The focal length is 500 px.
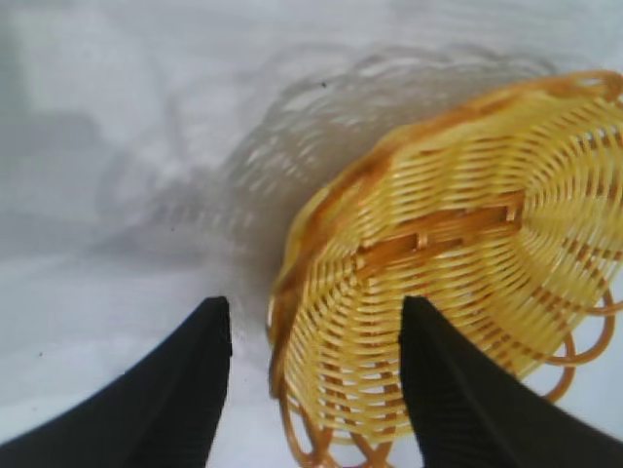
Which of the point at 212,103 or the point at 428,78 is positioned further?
the point at 428,78

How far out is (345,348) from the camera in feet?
0.571

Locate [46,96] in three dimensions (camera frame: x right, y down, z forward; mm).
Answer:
(-67, -31, 124)

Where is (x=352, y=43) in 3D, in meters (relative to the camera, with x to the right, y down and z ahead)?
(0.011, -0.055, 0.156)

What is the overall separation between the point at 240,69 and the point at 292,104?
20 mm

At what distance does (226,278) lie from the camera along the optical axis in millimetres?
167

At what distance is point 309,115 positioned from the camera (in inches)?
6.31

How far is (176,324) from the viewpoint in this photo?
163 mm

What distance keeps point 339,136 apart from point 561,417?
112mm

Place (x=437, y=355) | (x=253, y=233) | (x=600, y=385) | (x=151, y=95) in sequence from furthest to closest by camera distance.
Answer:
(x=600, y=385) > (x=253, y=233) > (x=151, y=95) > (x=437, y=355)

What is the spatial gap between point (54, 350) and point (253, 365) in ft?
0.219

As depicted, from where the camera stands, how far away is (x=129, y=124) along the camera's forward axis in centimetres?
13.6

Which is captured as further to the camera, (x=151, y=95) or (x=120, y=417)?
(x=151, y=95)

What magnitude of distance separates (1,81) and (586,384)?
1.100 feet

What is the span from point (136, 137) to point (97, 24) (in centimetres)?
2.9

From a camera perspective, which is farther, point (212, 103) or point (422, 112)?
point (422, 112)

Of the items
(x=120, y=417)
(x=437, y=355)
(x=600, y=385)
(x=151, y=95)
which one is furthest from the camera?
(x=600, y=385)

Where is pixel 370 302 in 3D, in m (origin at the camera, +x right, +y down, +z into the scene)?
(0.018, 0.028, 0.174)

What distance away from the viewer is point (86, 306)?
14.7 centimetres

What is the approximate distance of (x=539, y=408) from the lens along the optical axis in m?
0.077

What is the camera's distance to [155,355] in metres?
0.092

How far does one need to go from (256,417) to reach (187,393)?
116 mm

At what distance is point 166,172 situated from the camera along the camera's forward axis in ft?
0.477
